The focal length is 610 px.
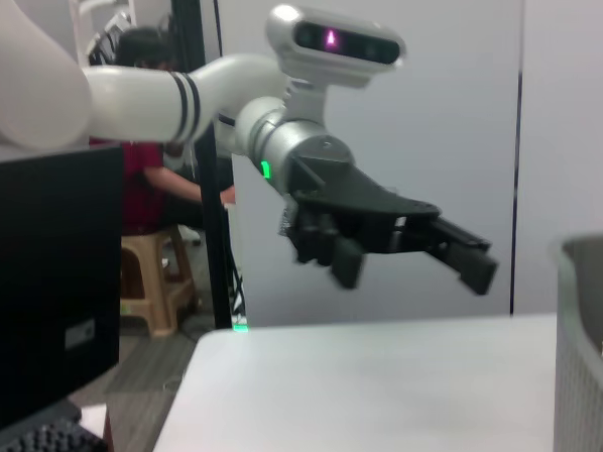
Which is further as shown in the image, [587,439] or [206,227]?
[206,227]

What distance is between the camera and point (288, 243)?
0.844 m

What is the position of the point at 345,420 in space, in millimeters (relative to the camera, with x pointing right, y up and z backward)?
(40, -179, -562)

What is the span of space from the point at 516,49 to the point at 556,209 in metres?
0.218

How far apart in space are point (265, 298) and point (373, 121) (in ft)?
0.944

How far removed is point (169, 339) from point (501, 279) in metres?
1.746

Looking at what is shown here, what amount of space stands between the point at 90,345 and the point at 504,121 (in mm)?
644

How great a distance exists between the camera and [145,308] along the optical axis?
2.406 metres

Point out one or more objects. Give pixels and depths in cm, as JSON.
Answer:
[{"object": "table", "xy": [380, 390], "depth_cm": 60.6}]

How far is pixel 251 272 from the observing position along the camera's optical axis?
2.815 feet

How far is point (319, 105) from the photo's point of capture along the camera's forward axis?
1.678ft

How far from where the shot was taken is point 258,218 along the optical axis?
83.5 centimetres

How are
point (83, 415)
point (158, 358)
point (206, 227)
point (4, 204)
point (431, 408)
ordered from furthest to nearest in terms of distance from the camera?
point (158, 358)
point (206, 227)
point (83, 415)
point (4, 204)
point (431, 408)

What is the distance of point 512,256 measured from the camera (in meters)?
0.857

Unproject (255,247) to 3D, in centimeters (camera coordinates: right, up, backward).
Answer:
(-6.4, -3.0, -84.7)

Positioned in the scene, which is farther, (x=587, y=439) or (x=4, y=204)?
(x=4, y=204)

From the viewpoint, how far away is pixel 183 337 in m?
2.391

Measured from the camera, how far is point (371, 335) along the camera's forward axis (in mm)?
726
